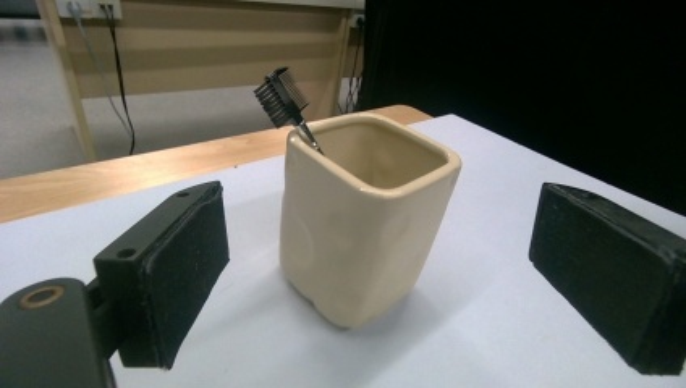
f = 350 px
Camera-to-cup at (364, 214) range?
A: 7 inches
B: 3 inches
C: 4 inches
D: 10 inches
A: 7 inches
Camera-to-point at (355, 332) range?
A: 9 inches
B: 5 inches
A: 9 inches
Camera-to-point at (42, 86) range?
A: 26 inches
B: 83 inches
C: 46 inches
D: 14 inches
B: 83 inches
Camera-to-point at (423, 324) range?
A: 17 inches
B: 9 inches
B: 9 inches
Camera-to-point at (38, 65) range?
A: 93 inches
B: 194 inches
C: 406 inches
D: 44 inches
A: 93 inches
